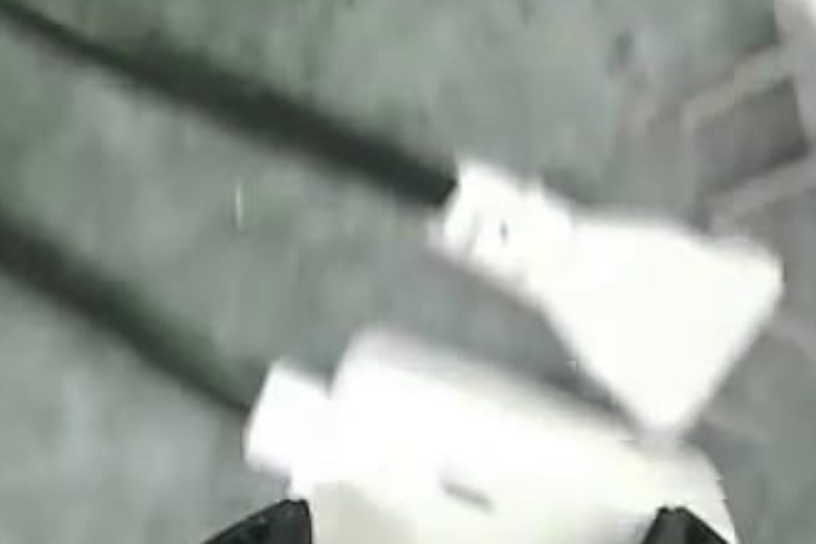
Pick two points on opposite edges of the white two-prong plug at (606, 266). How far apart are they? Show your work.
True size ≈ 4.0 cm
Edge pixels: (464, 160), (736, 363)
Size in the image = √((736 - 464)² + (363 - 160)²) = 339 px
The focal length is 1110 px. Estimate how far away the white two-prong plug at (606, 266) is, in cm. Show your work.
Distance from the camera = focal length × true size / size in the image = 1110 × 4.0 / 339 = 13.1 cm
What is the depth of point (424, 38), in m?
0.126
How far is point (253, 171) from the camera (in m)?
0.131
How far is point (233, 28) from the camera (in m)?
0.125
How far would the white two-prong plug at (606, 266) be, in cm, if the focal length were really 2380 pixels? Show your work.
Distance from the camera = focal length × true size / size in the image = 2380 × 4.0 / 339 = 28.1 cm
